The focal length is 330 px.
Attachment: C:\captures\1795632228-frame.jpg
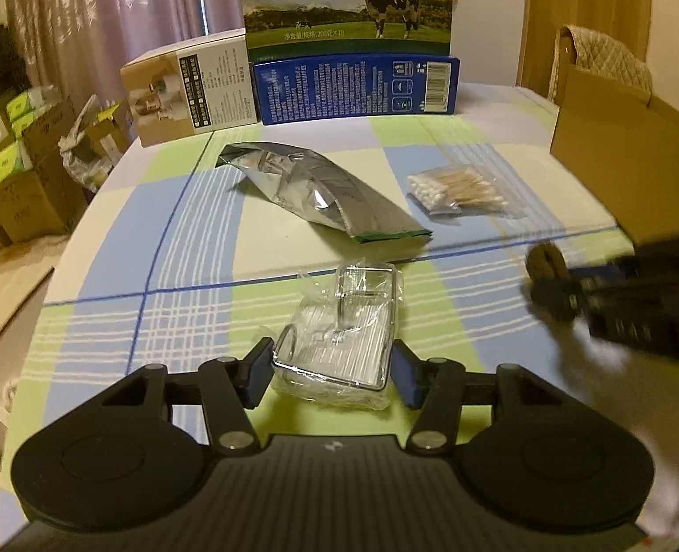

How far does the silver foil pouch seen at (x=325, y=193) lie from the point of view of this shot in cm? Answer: The distance between the lens and the silver foil pouch seen at (x=325, y=193) is 20.4 cm.
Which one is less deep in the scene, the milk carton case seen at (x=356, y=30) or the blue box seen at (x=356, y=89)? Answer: Depth-wise, of the milk carton case seen at (x=356, y=30) and the blue box seen at (x=356, y=89), the nearer is the milk carton case.
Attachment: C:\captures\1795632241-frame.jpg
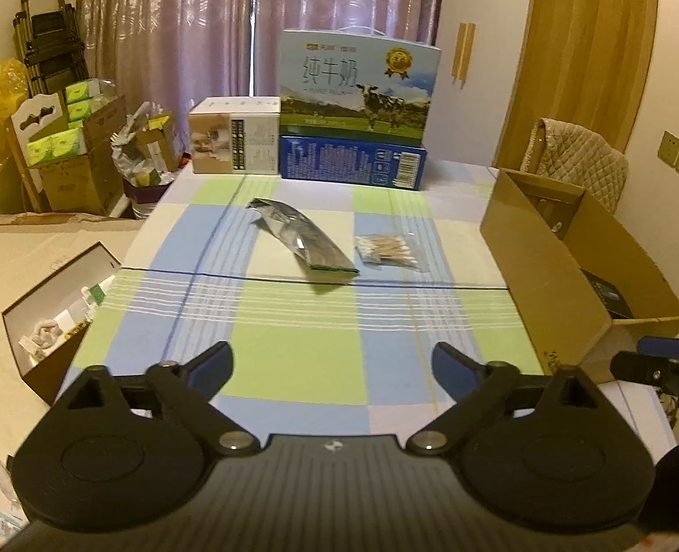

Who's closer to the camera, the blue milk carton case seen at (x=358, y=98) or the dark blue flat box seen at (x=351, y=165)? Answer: Between the dark blue flat box seen at (x=351, y=165) and the blue milk carton case seen at (x=358, y=98), the nearer to the camera turns out to be the blue milk carton case.
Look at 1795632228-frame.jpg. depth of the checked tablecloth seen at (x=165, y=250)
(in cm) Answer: The camera depth at the checked tablecloth seen at (x=165, y=250) is 25.4 cm.
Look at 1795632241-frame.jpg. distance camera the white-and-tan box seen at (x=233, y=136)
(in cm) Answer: The distance between the lens and the white-and-tan box seen at (x=233, y=136) is 56.7 cm.
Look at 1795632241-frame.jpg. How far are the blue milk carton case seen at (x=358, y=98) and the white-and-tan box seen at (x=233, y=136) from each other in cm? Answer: The actual distance between the blue milk carton case seen at (x=358, y=98) and the white-and-tan box seen at (x=233, y=136) is close to 24.4 cm.
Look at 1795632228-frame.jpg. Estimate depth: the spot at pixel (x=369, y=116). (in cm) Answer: The distance from the camera to the spot at pixel (x=369, y=116) is 41.5 cm.
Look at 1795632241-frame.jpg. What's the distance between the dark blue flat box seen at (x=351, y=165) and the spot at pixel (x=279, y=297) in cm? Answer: From the dark blue flat box seen at (x=351, y=165) to the spot at pixel (x=279, y=297) it is 32.6 cm.
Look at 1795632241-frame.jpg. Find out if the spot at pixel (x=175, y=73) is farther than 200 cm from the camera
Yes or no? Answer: No.
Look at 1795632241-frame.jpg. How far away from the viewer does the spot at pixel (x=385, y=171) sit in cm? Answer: Relative to the camera, the spot at pixel (x=385, y=171) sits at a depth of 61.8 cm.
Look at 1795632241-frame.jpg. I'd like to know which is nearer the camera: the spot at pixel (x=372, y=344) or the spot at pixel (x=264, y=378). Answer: Of the spot at pixel (x=372, y=344) and the spot at pixel (x=264, y=378), the one in front from the camera's view is the spot at pixel (x=264, y=378).
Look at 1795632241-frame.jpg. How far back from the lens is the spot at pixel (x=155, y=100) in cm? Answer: The distance between the lens and the spot at pixel (x=155, y=100) is 132.9 cm.
